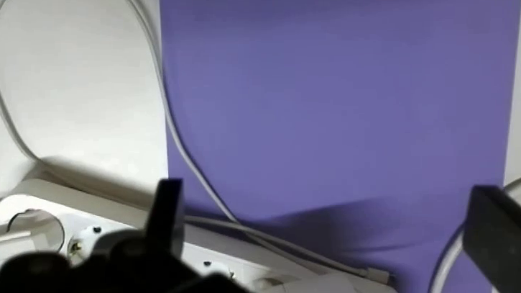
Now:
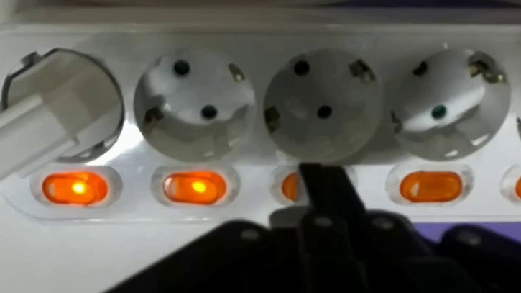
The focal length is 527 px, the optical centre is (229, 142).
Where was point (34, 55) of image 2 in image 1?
[30, 209]
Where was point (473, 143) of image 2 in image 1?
out of view
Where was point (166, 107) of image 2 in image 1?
[84, 245]
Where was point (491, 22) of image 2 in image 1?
[236, 255]
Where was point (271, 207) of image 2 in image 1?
out of view
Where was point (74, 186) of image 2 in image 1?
hidden
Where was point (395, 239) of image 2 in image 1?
on the gripper
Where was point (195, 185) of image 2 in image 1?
hidden
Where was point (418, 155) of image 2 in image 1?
out of view
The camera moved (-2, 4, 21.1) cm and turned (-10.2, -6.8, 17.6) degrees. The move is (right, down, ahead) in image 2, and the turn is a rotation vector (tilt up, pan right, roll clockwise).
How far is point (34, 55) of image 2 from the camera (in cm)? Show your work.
In image 1: (30, 209)
Lens distortion: small
Without the rotation = (30, 209) rotated by (10.2, 6.8, -17.6) degrees = (114, 160)
Disparity in y = 160 - 55 = 105 px
Pixels from centre = 160 - 142 = 18 px
Depth = (focal length × move down - pixels from centre × move ahead) / disparity = (527 × 4 - 18 × 21.1) / 105 = (2108 - 379.8) / 105 = 1728.2 / 105 = 16.5 cm
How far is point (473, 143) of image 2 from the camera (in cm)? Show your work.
In image 1: out of view, so can't triangulate
Estimated depth ≈ 18.3 cm
